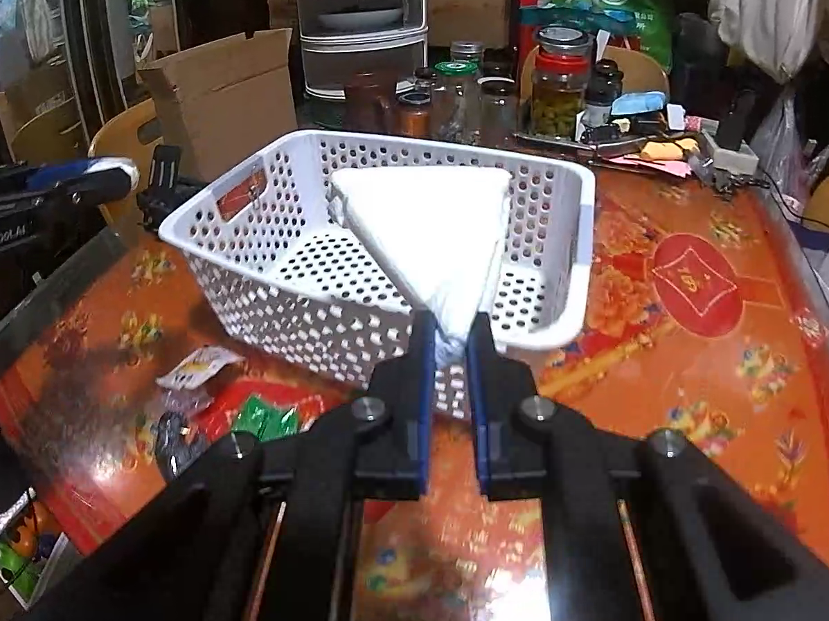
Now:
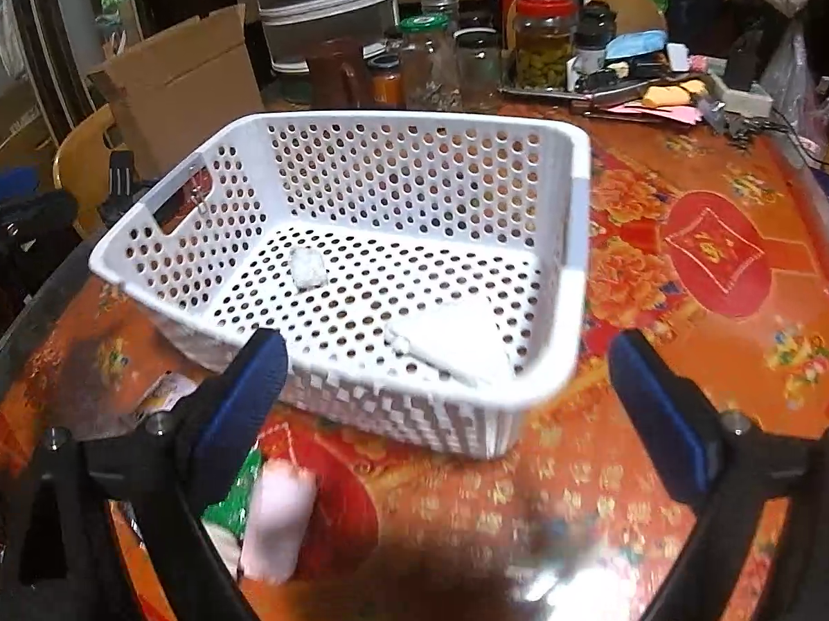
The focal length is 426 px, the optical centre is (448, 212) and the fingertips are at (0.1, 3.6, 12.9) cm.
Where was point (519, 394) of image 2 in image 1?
[541, 339]
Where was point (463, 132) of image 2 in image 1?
[492, 164]
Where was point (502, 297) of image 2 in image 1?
[513, 304]
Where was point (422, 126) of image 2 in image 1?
[458, 156]
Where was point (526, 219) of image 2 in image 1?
[536, 242]
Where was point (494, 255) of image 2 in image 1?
[507, 270]
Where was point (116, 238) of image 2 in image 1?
[184, 215]
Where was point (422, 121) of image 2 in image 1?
[459, 152]
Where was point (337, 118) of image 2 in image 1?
[384, 141]
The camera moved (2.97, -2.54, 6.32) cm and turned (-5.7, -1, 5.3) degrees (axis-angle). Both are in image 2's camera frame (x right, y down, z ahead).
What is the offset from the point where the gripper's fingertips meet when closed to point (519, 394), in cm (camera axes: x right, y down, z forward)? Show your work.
Match in image 1: (541, 339)
Lens distortion: small
Corrected for the turn = (541, 339) rotated by (5.7, 1, -5.3) degrees = (556, 285)
Shift in y = 285 - 394 = -109 px
Pixels from centre = 285 - 212 = 73 px
Depth = (focal length × move down - pixels from centre × move ahead) / shift = (426 × (-2.54) - 73 × 6.32) / (-109) = (-1082.04 - 461.36) / (-109) = -1543.4 / (-109) = 14.2 cm
Right of the camera ≈ 2.5 cm
Down from the camera ≈ 6.5 cm
Offset = (right, down, depth) - fingertips = (2.5, 6.5, 14.2) - (0.1, 3.6, 12.9) = (2.4, 2.9, 1.3) cm
If I closed now, would that point be between the fingertips? no
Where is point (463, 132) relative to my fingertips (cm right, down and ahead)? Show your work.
Match in image 1: (492, 164)
Lens distortion: small
Corrected for the turn = (492, 164) rotated by (5.7, 1, -5.3) degrees = (494, 116)
Shift in x = 494 - 463 = 31 px
Pixels from centre = 494 - 448 = 46 px
Depth = (focal length × move right - pixels from centre × move ahead) / shift = (426 × 2.97 - 46 × 6.32) / 31 = (1265.22 - 290.72) / 31 = 974.5 / 31 = 31.4 cm
Right of the camera = (x - centre x) × depth / focal length = (463 - 448) × 31.4 / 426 = 1.1 cm
Down from the camera = (y - centre y) × depth / focal length = (132 - 212) × 31.4 / 426 = -5.9 cm
Offset = (right, down, depth) - fingertips = (1.1, -5.9, 31.4) - (0.1, 3.6, 12.9) = (1.0, -9.5, 18.5) cm
If I closed now, would that point be between the fingertips? no
